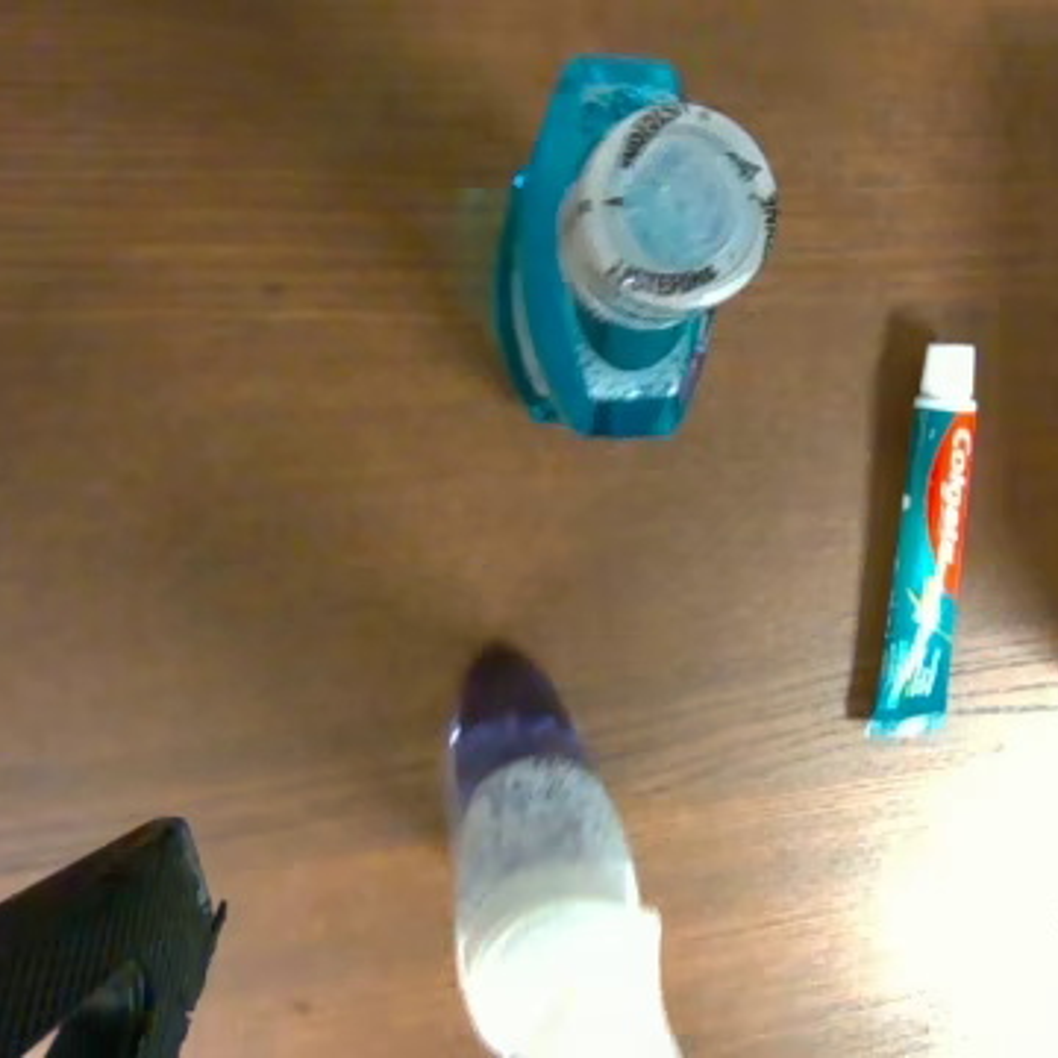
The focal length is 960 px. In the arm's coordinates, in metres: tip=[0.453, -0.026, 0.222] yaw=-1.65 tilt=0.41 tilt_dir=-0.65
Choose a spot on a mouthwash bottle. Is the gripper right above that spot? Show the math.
Mouthwash bottle: pixel (556, 924)
Where the gripper would land: (509, 552)
Error right in the image ≈ 0.003 m
Error up in the image ≈ -0.070 m
Image right, in the arm's axes = (cos(yaw), sin(yaw)) = (cos(-1.65), sin(-1.65)) = (-0.079, -0.997)
Image up, in the arm's axes = (-sin(yaw), cos(yaw)) = (0.997, -0.079)
Move = error right × image right + error up × image up = 0.003 × (-0.079, -0.997) + (-0.070) × (0.997, -0.079) = (-0.070, 0.003) m
New position = tip + move = (0.453, -0.026) + (-0.070, 0.003) = (0.383, -0.023) m
Distance to move = √((-0.070)² + 0.003²) = 0.070 m
Lined up (within 0.02 m)? 0.070 ≥ 0.02, so no
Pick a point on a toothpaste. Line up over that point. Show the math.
Toothpaste: pixel (927, 559)
Where the gripper would land: (509, 552)
Error right in the image ≈ 0.146 m
Error up in the image ≈ -0.003 m
Image right, in the arm's axes = (cos(yaw), sin(yaw)) = (cos(-1.65), sin(-1.65)) = (-0.079, -0.997)
Image up, in the arm's axes = (-sin(yaw), cos(yaw)) = (0.997, -0.079)
Move = error right × image right + error up × image up = 0.146 × (-0.079, -0.997) + (-0.003) × (0.997, -0.079) = (-0.015, -0.145) m
New position = tip + move = (0.453, -0.026) + (-0.015, -0.145) = (0.438, -0.171) m
Distance to move = √((-0.015)² + (-0.145)²) = 0.146 m
Lined up before the move (within 0.02 m)? 0.146 ≥ 0.02, so no
